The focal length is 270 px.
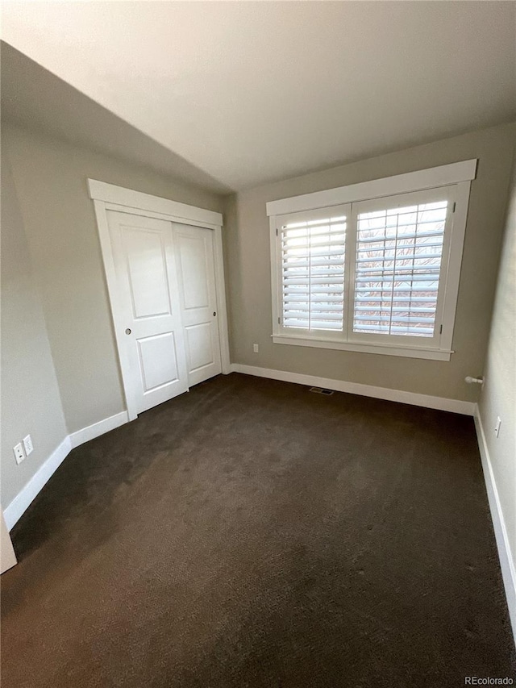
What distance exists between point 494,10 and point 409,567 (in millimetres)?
2559

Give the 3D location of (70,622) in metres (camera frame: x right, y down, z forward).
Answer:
(-0.77, 1.14, 1.11)

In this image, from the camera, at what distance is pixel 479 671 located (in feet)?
3.02

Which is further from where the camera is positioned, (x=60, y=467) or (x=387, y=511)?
(x=60, y=467)

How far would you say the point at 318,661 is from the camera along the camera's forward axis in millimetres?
958

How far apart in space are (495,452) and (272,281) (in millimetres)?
2642

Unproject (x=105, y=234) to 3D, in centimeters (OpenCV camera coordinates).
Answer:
(-136, -97, 241)

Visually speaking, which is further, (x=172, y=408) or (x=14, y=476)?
(x=172, y=408)

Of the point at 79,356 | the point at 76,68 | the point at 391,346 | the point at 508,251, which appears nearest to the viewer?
the point at 76,68

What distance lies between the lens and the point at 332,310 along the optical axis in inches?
122

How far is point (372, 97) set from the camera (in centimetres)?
175

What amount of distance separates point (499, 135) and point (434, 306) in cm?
136

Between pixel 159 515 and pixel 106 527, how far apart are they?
0.94 ft

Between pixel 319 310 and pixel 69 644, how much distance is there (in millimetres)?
3021

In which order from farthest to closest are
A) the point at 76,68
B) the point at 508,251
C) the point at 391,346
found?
the point at 391,346
the point at 508,251
the point at 76,68

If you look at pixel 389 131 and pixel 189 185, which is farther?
pixel 189 185

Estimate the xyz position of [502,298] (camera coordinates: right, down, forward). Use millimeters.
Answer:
(1738, -321, 1928)

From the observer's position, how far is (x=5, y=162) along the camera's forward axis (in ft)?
5.99

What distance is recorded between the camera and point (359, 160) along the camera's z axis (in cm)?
267

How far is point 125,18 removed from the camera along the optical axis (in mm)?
1190

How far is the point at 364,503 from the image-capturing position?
1.65 meters

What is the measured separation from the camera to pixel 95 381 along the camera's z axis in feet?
8.11

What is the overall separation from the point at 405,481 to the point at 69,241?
10.1 feet
